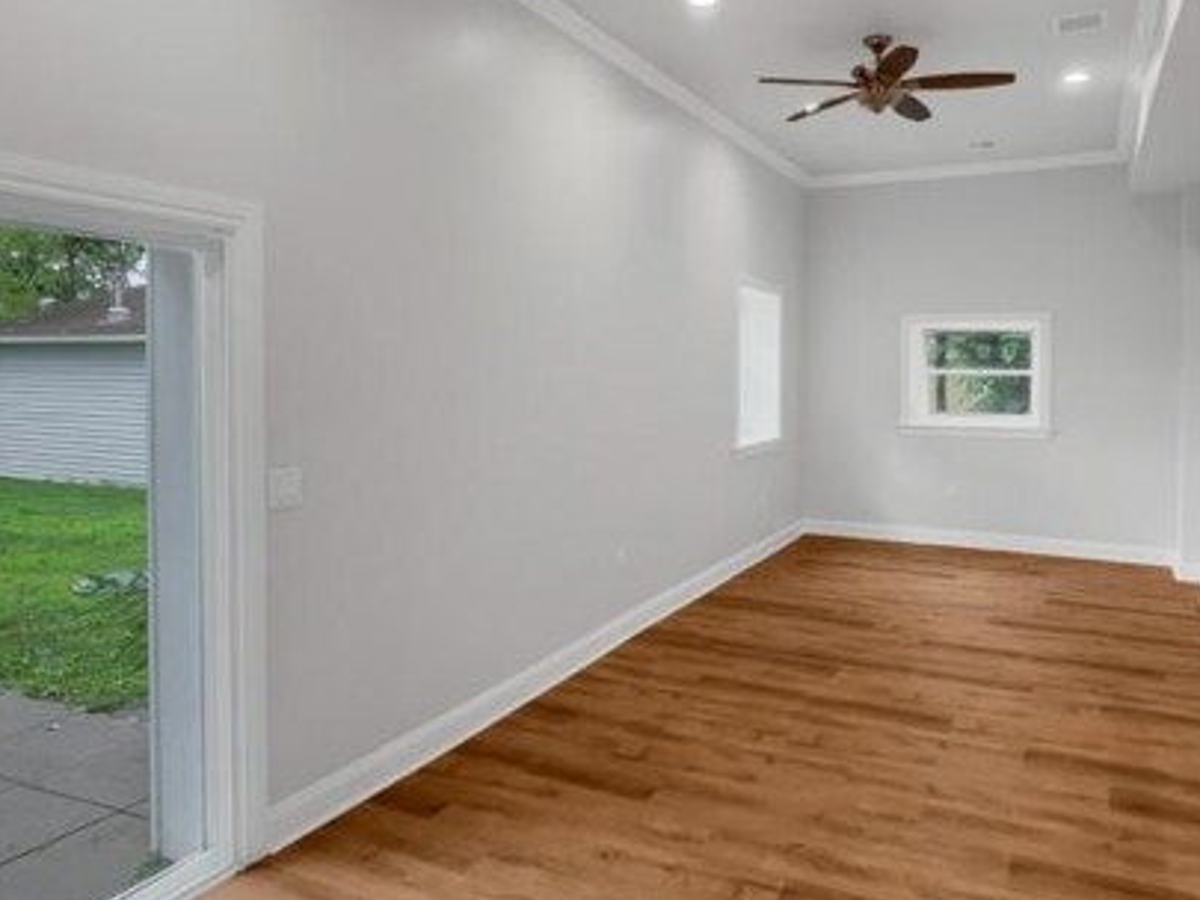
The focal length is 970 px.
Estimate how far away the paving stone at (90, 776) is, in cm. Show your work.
Opposite edges: (46, 778), (148, 800)
Real size ≈ 30.4 cm
Apparent size = √((148 - 46)² + (800 - 778)²) = 104 px
Distance from the camera = focal length × real size / apparent size = 970 × 30.4 / 104 = 283.5 cm
